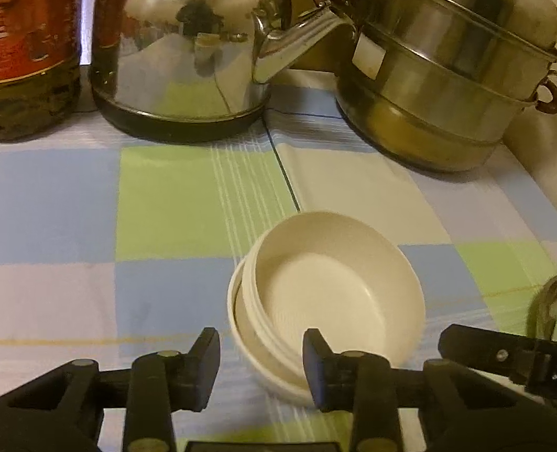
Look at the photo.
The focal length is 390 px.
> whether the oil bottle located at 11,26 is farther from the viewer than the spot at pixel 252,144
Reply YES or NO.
NO
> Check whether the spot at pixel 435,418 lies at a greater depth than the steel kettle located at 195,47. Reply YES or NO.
NO
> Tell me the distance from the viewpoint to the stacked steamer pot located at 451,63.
Depth: 36.9 centimetres.
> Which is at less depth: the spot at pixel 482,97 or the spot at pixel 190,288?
The nearer one is the spot at pixel 190,288.
